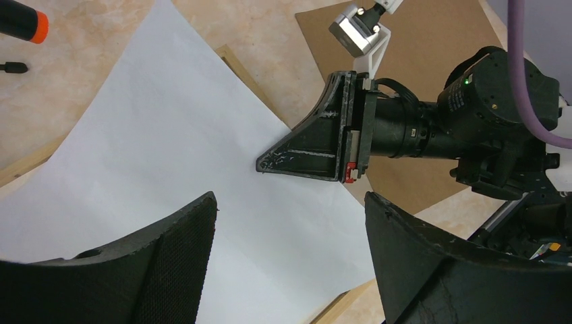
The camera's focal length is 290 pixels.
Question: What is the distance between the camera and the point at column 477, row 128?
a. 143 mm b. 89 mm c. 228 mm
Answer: c. 228 mm

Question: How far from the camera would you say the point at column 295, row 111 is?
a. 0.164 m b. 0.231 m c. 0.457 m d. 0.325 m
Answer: c. 0.457 m

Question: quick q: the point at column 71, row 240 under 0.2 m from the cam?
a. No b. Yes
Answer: a. No

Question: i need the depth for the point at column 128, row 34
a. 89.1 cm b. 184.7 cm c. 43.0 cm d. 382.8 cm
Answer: c. 43.0 cm

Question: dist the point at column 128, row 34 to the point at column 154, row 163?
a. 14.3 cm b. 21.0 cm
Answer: b. 21.0 cm

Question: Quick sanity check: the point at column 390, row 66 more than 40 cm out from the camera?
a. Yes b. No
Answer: a. Yes

